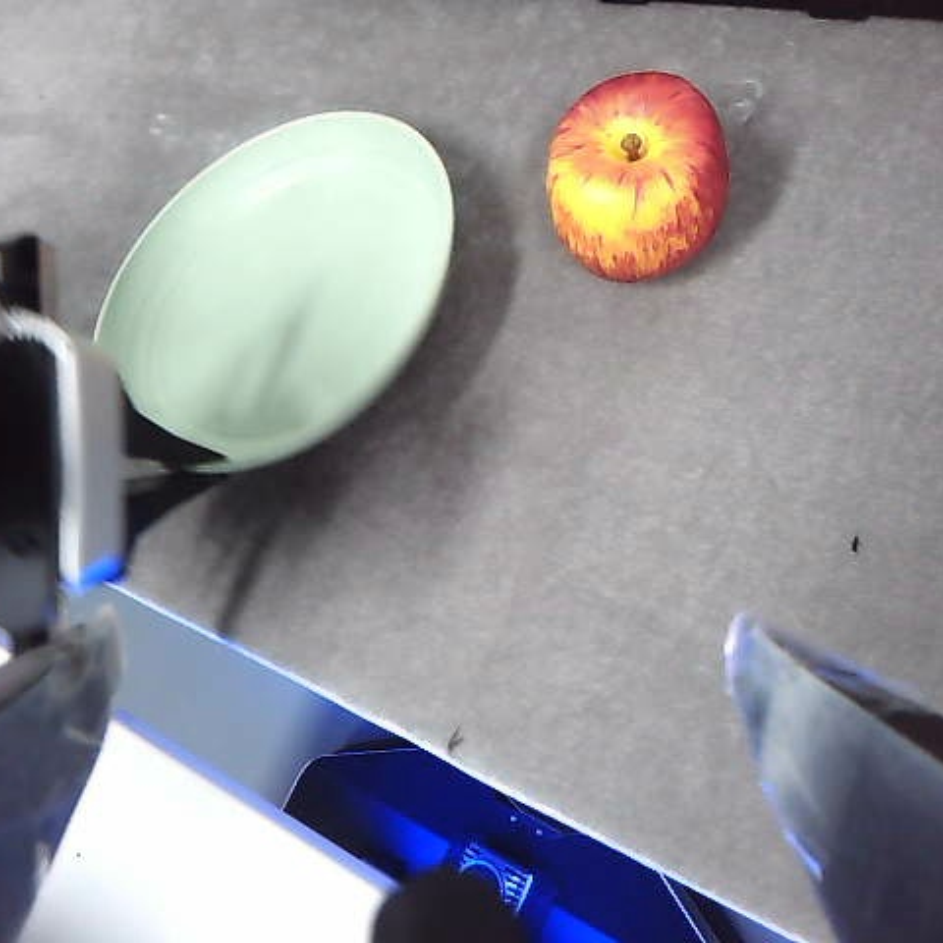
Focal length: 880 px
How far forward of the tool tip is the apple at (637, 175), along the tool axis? Roughly 0.221 metres
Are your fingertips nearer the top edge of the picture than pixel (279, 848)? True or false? True
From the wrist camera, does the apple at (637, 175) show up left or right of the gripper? Right
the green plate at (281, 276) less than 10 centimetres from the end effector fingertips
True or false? False
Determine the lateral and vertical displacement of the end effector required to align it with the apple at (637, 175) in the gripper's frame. Right by 0.075 metres; up by 0.055 metres
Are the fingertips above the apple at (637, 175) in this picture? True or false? False
